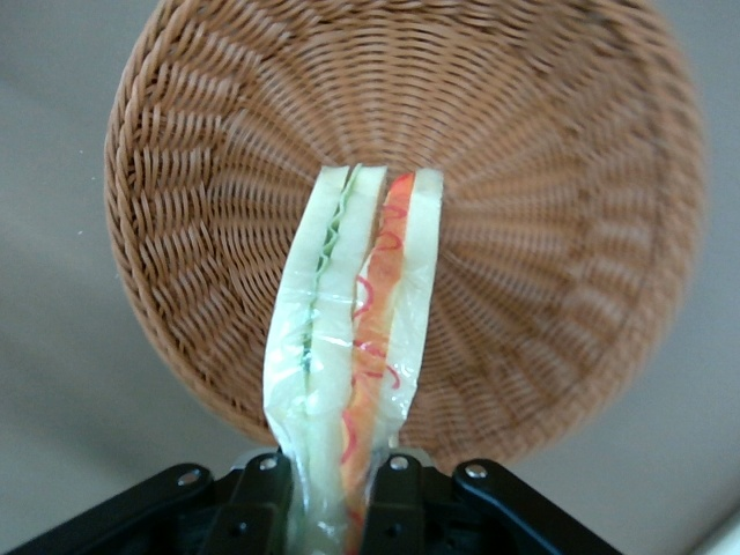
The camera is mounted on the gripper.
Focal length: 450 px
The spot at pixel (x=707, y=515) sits 30.3 centimetres from the camera.
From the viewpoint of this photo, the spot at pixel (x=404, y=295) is 14.2 centimetres away.
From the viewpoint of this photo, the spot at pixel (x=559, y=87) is 23.1 centimetres away.
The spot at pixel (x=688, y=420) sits 28.6 centimetres from the camera.
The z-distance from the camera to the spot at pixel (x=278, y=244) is 27.1 centimetres.
